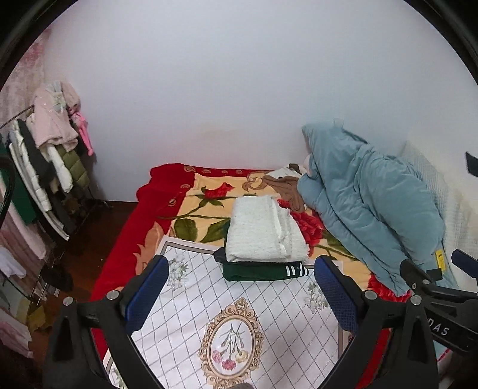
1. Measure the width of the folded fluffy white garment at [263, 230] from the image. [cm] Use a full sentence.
The folded fluffy white garment at [263, 230] has a width of 25.6 cm.
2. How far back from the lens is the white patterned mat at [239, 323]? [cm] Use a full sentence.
Measured from the camera, the white patterned mat at [239, 323] is 52.7 cm away.
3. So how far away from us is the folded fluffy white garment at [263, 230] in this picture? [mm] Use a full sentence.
The range from the camera to the folded fluffy white garment at [263, 230] is 627 mm.
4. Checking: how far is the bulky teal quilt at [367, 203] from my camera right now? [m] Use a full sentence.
The bulky teal quilt at [367, 203] lies at roughly 0.686 m from the camera.
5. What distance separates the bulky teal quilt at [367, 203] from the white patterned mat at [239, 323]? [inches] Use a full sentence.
The distance of the bulky teal quilt at [367, 203] from the white patterned mat at [239, 323] is about 29.0 in.
